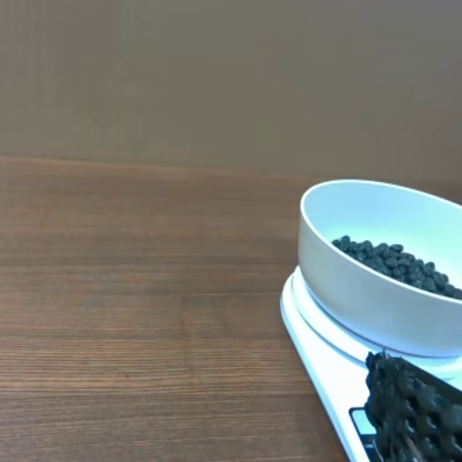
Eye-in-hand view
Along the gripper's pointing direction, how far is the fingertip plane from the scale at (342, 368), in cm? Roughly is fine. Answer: 16
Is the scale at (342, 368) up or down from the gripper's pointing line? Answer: down
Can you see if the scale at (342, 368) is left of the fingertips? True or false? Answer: False.
